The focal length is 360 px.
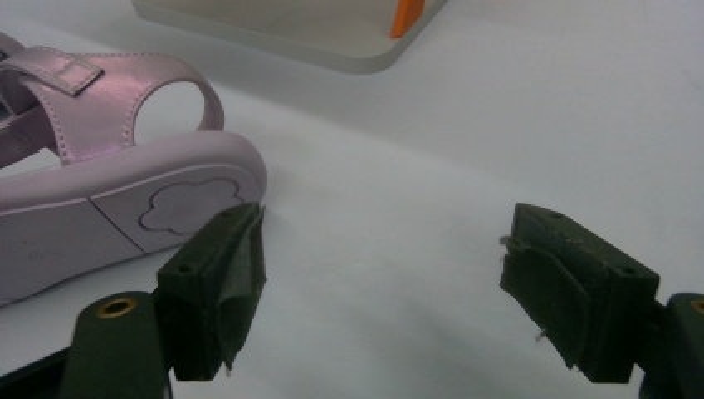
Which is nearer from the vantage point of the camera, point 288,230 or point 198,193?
point 198,193

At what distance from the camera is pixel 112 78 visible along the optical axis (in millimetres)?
121

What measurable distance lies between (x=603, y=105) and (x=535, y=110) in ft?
0.13

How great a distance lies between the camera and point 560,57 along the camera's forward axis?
233 millimetres

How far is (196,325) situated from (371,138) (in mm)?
146

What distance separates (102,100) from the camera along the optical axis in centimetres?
11.7

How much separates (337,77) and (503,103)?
0.10m

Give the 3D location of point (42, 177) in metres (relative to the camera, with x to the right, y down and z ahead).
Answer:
(-0.091, -0.007, 0.106)

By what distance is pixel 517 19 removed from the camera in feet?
0.88

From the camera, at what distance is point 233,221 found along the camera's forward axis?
8.4 cm

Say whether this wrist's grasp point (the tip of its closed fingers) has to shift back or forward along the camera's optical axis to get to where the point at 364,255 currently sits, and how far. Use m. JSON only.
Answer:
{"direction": "forward", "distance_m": 0.038}

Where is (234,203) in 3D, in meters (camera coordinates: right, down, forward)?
(-0.046, 0.002, 0.143)

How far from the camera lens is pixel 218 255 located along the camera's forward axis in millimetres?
70

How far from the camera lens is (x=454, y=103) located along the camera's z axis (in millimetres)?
209

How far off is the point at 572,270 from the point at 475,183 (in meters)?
0.10

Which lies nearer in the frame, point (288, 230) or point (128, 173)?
point (128, 173)

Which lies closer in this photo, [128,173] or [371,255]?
[128,173]

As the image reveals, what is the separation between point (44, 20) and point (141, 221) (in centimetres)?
29.9

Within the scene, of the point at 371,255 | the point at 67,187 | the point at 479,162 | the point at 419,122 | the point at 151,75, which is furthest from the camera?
the point at 419,122

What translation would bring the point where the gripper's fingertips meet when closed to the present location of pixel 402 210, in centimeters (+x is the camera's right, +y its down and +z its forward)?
(1.4, -0.2, 5.1)

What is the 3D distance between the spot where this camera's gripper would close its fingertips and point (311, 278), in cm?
4.8

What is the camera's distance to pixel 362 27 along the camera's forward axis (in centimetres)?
25.1

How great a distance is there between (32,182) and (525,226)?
0.450ft

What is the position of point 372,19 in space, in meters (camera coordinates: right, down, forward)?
(0.015, -0.130, 0.259)

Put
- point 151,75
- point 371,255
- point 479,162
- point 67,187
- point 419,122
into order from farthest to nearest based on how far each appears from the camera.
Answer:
point 419,122 > point 479,162 > point 371,255 > point 151,75 > point 67,187

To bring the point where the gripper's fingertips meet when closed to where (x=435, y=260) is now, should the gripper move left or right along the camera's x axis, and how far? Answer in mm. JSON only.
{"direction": "right", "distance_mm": 26}

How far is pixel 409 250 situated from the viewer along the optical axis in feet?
0.49
